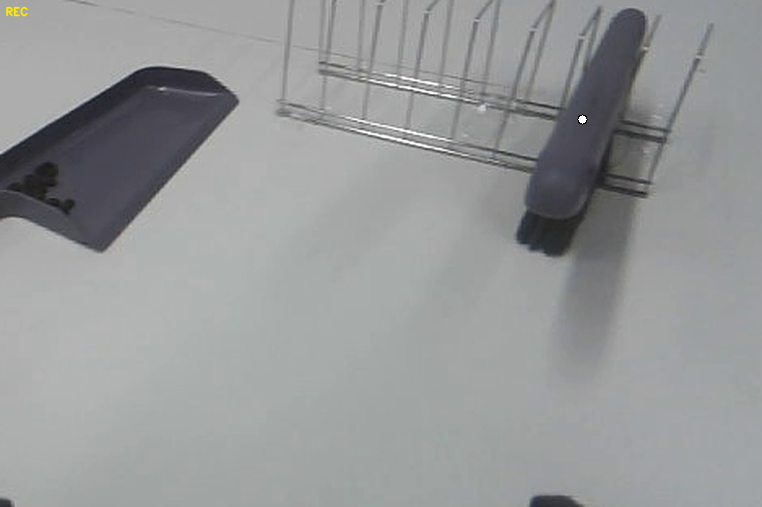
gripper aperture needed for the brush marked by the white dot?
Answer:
~35 millimeters
